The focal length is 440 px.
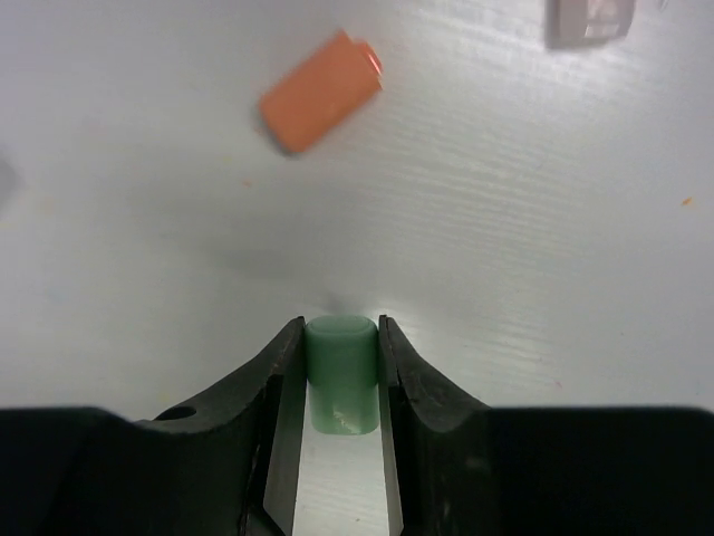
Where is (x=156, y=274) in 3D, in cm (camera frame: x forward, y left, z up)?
(18.8, 8.7, -0.1)

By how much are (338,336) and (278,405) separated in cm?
5.0

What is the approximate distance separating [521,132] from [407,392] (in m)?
0.125

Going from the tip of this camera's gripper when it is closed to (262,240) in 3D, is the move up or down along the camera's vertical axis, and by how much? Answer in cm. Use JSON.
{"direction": "up", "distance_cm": 3.2}

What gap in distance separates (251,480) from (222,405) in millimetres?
15

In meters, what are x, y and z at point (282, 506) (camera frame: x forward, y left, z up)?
(0.093, 0.016, -0.050)

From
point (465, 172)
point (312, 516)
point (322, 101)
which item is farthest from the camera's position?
point (312, 516)

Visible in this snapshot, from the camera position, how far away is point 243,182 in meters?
0.176

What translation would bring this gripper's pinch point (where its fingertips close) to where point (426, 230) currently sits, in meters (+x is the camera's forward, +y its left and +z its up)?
(0.032, -0.033, 0.036)

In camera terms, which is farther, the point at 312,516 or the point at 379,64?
the point at 312,516

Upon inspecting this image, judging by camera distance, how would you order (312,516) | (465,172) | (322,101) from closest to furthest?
(322,101)
(465,172)
(312,516)

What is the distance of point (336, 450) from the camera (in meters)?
0.215

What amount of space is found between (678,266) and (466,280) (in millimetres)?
89

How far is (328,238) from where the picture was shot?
18.2 cm

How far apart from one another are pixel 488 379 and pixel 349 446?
74mm

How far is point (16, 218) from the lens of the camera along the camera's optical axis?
0.595 ft

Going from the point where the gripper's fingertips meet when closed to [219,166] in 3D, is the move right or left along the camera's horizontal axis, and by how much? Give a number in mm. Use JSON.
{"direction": "left", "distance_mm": 50}

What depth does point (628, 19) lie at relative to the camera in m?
0.154

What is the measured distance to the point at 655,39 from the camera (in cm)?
15.8

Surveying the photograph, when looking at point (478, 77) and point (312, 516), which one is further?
point (312, 516)

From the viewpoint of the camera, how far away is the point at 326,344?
136 mm

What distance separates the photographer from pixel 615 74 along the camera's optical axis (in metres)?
0.162

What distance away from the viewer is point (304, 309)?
192 millimetres

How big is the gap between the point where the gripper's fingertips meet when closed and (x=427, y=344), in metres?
0.061

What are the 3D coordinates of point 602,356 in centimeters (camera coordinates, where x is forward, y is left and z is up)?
(19.7, -11.0, -3.9)

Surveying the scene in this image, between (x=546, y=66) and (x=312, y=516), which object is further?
(x=312, y=516)

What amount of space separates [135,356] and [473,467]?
198mm
